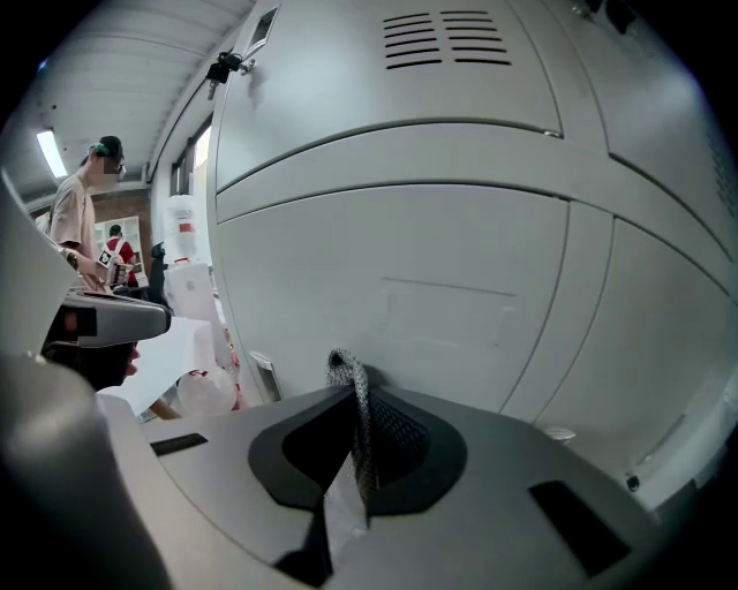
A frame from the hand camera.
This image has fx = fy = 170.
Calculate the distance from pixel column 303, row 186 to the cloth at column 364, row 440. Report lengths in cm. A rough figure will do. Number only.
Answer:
16
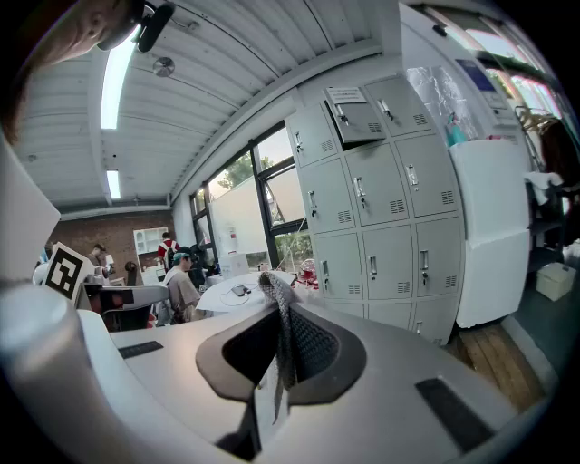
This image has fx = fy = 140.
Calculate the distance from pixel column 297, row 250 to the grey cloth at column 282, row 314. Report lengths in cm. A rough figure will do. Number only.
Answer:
188
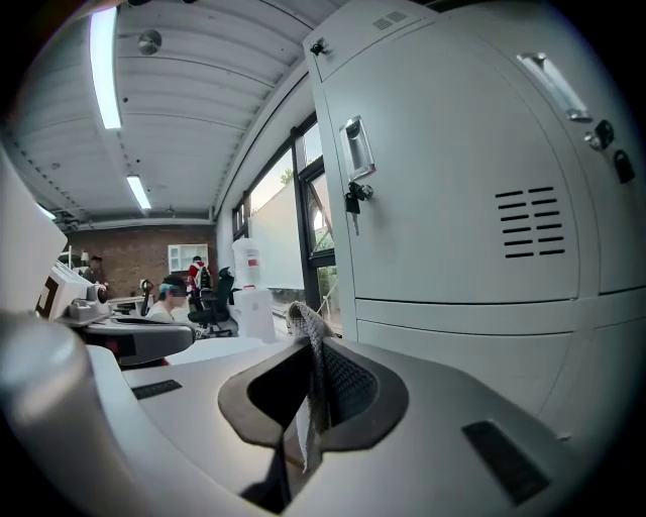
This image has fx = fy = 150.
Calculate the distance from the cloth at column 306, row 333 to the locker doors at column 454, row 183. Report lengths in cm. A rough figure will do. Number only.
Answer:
19
